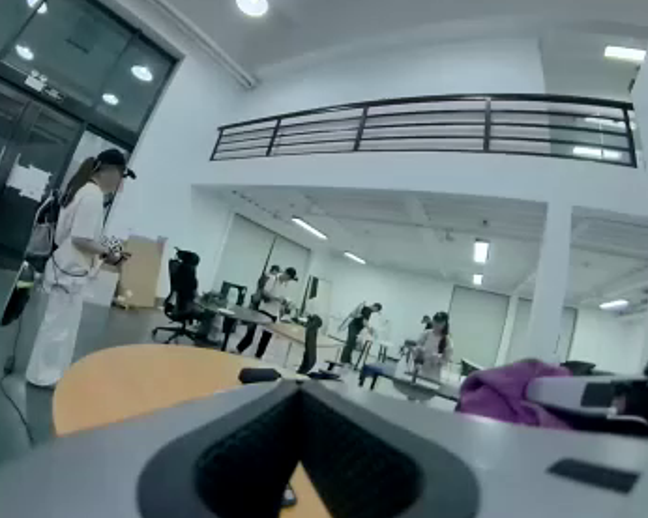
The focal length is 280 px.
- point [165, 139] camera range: 4.03 m.
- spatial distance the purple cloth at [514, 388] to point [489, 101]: 3.47 m.
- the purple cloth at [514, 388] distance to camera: 0.22 m.
